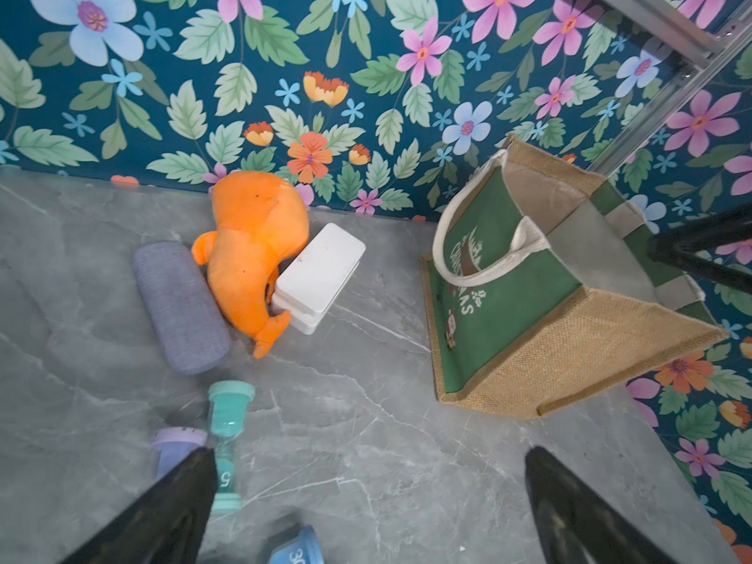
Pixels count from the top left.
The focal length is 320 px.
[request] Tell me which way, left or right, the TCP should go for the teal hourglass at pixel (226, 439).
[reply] left
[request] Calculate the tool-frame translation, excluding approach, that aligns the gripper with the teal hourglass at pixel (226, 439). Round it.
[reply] left 0.14 m and down 0.17 m
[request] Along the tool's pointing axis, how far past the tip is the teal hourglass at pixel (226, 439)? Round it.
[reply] about 0.14 m
